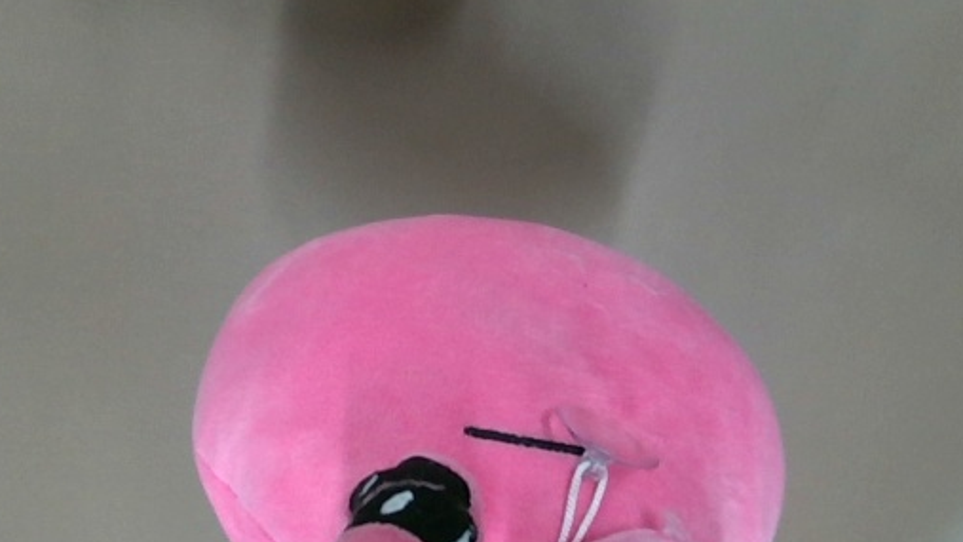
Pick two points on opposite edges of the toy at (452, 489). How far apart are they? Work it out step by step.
Physical span ≈ 15.4 cm
Edges: (218, 516), (781, 453)
Apparent span = √((781 - 218)² + (516 - 453)²) = 567 px
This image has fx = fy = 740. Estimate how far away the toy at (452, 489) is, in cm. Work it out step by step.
Depth = focal length · physical span / apparent span = 740 · 15.4 / 567 = 20.1 cm
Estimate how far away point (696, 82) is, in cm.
42.3
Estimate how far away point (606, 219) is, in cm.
45.3
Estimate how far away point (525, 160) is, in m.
0.439
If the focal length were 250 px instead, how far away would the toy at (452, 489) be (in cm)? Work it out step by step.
Depth = focal length · physical span / apparent span = 250 · 15.4 / 567 = 6.8 cm
